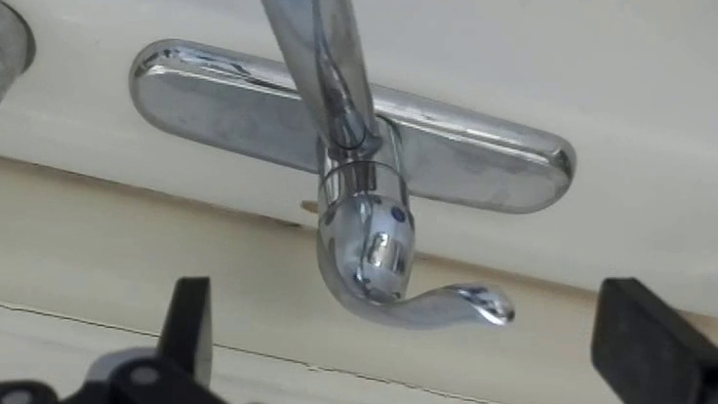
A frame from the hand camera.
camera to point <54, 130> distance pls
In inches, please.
about 16.0 inches

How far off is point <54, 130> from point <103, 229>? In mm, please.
about 69 millimetres

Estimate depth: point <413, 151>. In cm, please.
about 41.5 centimetres

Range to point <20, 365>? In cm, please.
about 37.0 centimetres

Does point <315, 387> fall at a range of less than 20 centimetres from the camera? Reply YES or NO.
NO

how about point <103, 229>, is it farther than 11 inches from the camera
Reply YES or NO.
YES

